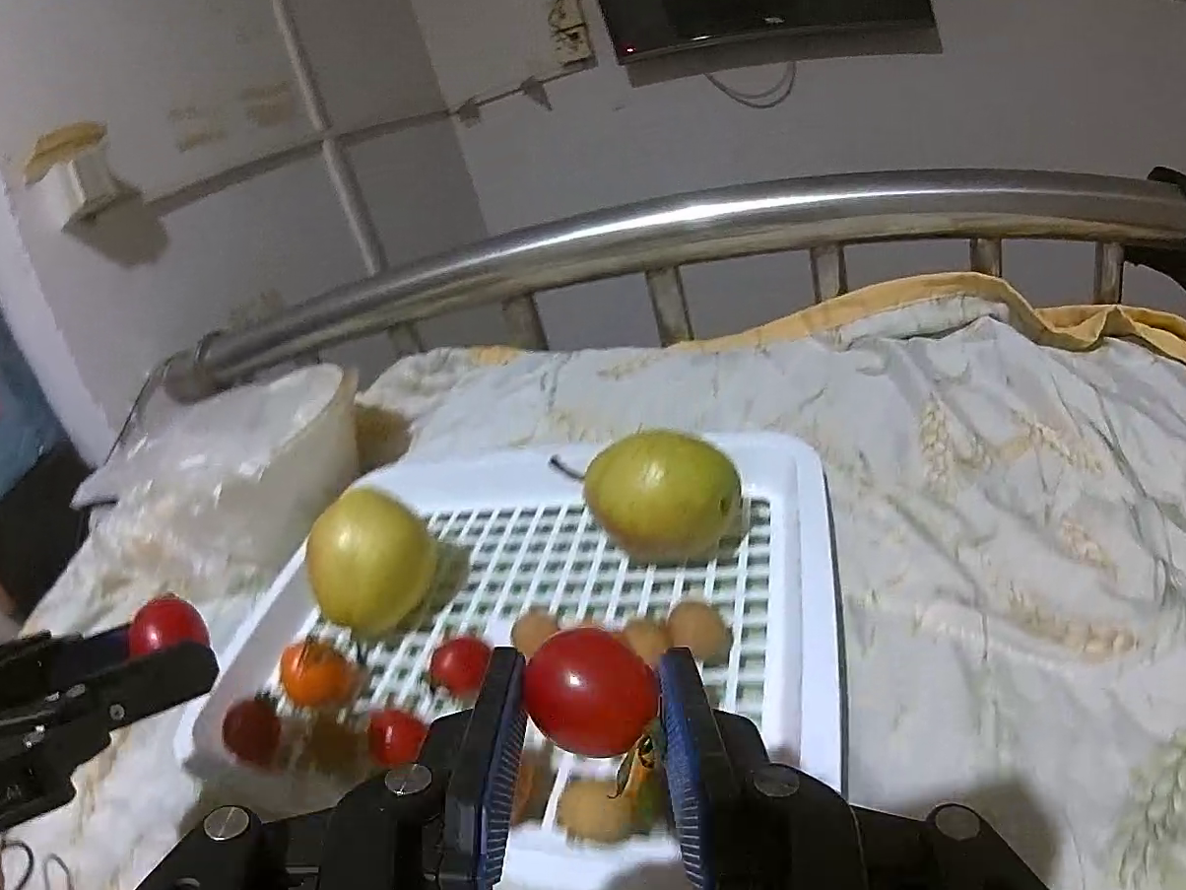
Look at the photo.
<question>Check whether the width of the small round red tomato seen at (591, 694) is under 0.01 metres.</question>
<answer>no</answer>
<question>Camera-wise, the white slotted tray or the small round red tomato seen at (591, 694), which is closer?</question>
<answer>the small round red tomato</answer>
